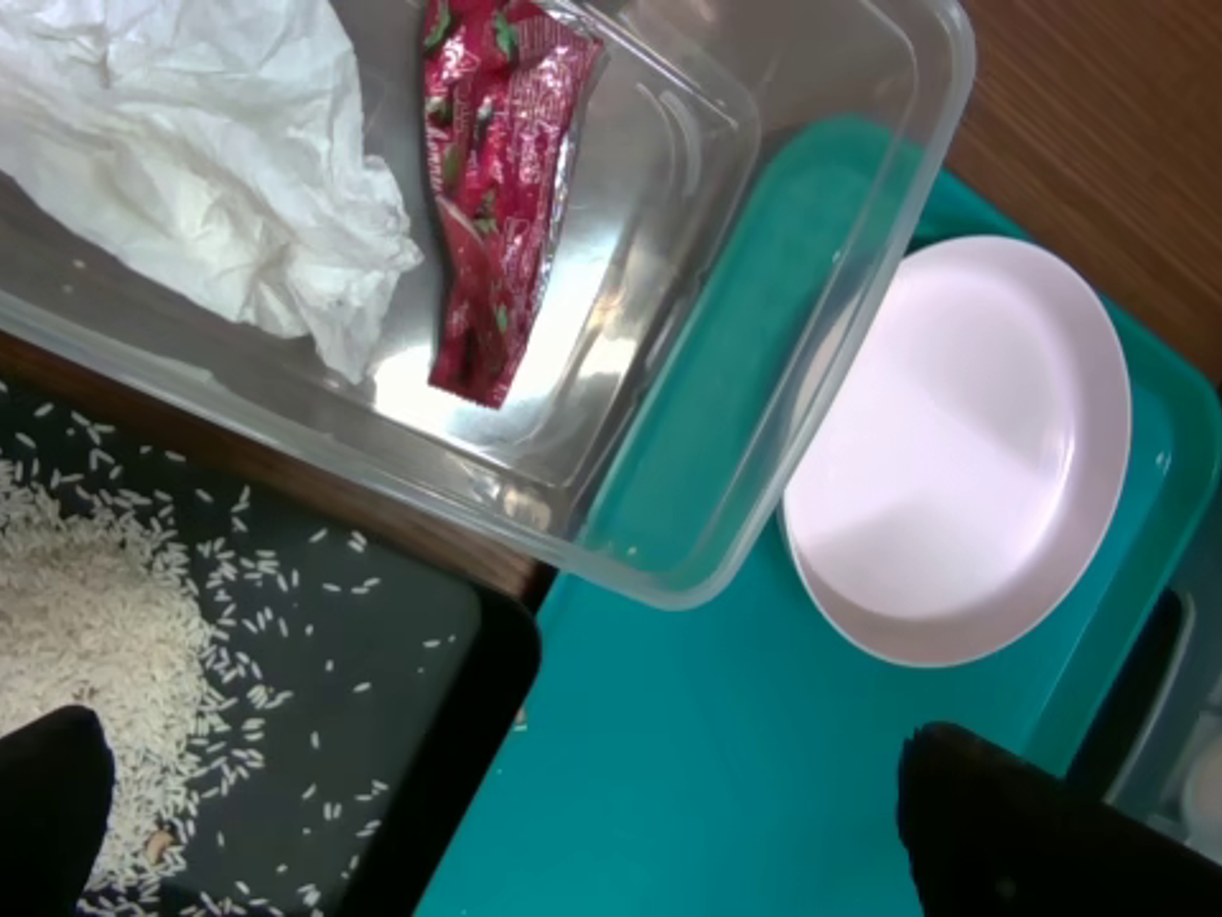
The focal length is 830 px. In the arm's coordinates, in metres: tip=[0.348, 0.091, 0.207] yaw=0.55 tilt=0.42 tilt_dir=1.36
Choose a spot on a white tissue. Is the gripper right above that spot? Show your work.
White tissue: at (164, 113)
Spot straight below the gripper: (332, 470)
Gap right in the image ≈ -0.046 m
Gap up in the image ≈ 0.108 m
Image right, in the arm's axes = (cos(yaw), sin(yaw)) = (cos(0.55), sin(0.55)) = (0.853, 0.523)
Image up, in the arm's axes = (-sin(yaw), cos(yaw)) = (-0.523, 0.853)
Move = gap right × image right + gap up × image up = -0.046 × (0.853, 0.523) + 0.108 × (-0.523, 0.853) = (-0.096, 0.068) m
Goal = tip + move = (0.348, 0.091) + (-0.096, 0.068) = (0.252, 0.159) m
Distance to move = √((-0.096)² + 0.068²) = 0.118 m
Lined up (within 0.02 m)? 0.118 ≥ 0.02, so no
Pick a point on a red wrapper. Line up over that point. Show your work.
Red wrapper: at (510, 64)
Spot straight below the gripper: (332, 470)
Gap right in the image ≈ 0.055 m
Gap up in the image ≈ 0.130 m
Image right, in the arm's axes = (cos(yaw), sin(yaw)) = (cos(0.55), sin(0.55)) = (0.853, 0.523)
Image up, in the arm's axes = (-sin(yaw), cos(yaw)) = (-0.523, 0.853)
Move = gap right × image right + gap up × image up = 0.055 × (0.853, 0.523) + 0.130 × (-0.523, 0.853) = (-0.021, 0.140) m
Goal = tip + move = (0.348, 0.091) + (-0.021, 0.140) = (0.327, 0.231) m
Distance to move = √((-0.021)² + 0.140²) = 0.142 m
Lined up already (within 0.02 m)? 0.142 ≥ 0.02, so no
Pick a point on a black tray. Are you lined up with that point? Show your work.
Black tray: at (436, 724)
Spot straight below the gripper: (332, 470)
Gap right in the image ≈ 0.039 m
Gap up in the image ≈ -0.105 m
Image right, in the arm's axes = (cos(yaw), sin(yaw)) = (cos(0.55), sin(0.55)) = (0.853, 0.523)
Image up, in the arm's axes = (-sin(yaw), cos(yaw)) = (-0.523, 0.853)
Move = gap right × image right + gap up × image up = 0.039 × (0.853, 0.523) + (-0.105) × (-0.523, 0.853) = (0.088, -0.069) m
Goal = tip + move = (0.348, 0.091) + (0.088, -0.069) = (0.436, 0.022) m
Distance to move = √(0.088² + (-0.069)²) = 0.112 m
Lined up (within 0.02 m)? 0.112 ≥ 0.02, so no
